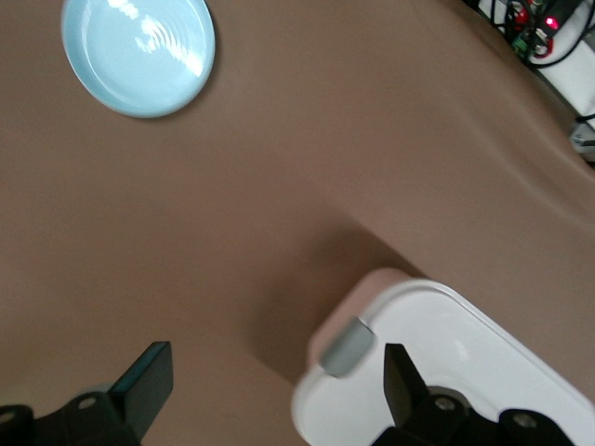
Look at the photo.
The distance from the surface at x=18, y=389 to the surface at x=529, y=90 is 85.5cm.
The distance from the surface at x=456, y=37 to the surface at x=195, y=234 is 44.3cm.
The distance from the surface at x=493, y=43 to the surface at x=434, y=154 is 16.5cm.
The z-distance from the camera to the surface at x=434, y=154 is 50.1cm.
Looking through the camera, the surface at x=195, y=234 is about 50.7cm away.
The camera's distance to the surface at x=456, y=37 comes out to 47.6cm.
